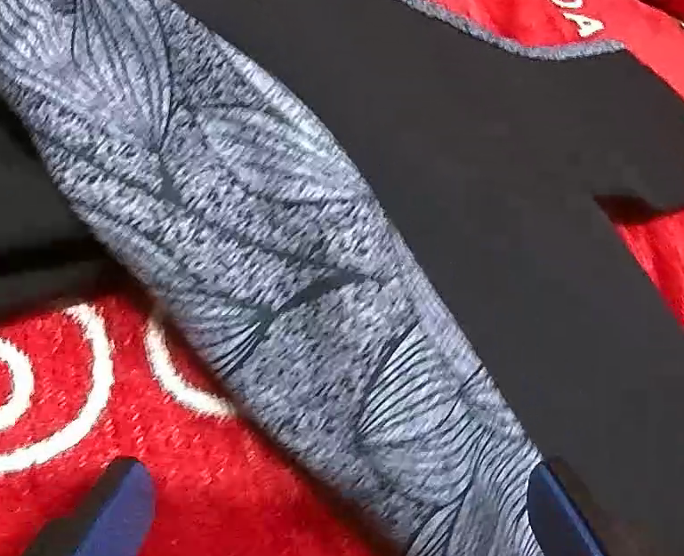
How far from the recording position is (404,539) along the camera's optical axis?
12.5 cm

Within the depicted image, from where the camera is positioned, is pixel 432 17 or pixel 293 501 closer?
pixel 293 501

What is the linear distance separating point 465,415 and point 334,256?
5.1 cm

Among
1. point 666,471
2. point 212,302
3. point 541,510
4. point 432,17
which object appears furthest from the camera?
point 432,17

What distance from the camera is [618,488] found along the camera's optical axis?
0.506 ft

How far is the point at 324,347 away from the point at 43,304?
7.2 centimetres

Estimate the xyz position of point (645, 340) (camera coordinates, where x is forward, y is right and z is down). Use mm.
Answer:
(184, 114, 22)

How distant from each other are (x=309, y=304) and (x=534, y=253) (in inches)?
3.81

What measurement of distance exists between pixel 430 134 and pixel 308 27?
0.219ft

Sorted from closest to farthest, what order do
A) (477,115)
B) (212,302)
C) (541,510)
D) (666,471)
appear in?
(541,510), (212,302), (666,471), (477,115)

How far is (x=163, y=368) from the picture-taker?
0.424ft

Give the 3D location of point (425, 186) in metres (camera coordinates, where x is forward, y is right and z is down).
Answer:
(0.181, 0.028, -0.031)

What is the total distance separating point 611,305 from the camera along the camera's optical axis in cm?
18.6

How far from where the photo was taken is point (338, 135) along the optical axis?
0.579 feet

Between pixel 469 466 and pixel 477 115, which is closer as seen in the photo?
pixel 469 466

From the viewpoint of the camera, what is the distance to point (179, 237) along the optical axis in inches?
4.75

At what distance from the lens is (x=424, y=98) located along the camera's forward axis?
0.210 meters

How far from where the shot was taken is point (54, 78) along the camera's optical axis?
12.0 centimetres

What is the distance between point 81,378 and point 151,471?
0.093ft

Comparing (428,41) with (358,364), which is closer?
(358,364)

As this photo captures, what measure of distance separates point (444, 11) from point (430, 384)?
0.735 feet

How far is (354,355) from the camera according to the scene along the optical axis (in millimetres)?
126

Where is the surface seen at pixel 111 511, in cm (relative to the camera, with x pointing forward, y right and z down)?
(8.7, -4.2, 4.2)
